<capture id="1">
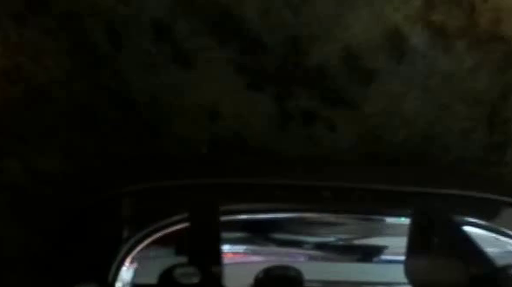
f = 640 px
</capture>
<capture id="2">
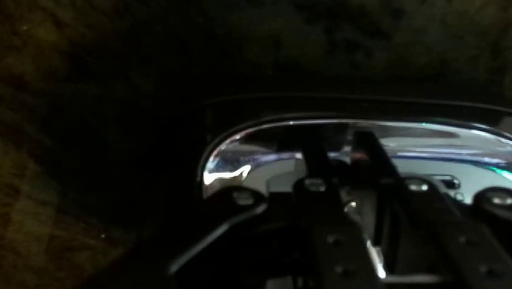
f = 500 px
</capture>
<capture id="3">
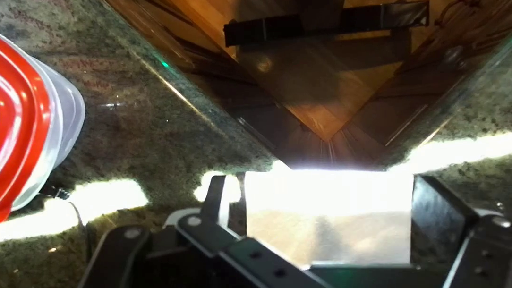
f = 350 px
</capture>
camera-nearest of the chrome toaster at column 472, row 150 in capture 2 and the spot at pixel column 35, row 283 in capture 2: the chrome toaster at column 472, row 150 in capture 2
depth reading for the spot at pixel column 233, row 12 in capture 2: 188 mm
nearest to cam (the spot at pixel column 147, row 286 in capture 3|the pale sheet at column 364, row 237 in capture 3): the spot at pixel column 147, row 286 in capture 3
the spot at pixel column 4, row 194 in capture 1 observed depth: 217 mm
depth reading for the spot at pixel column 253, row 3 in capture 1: 175 mm
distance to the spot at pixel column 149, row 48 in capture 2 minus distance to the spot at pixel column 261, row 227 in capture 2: 80 mm
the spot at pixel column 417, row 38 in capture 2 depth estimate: 202 mm
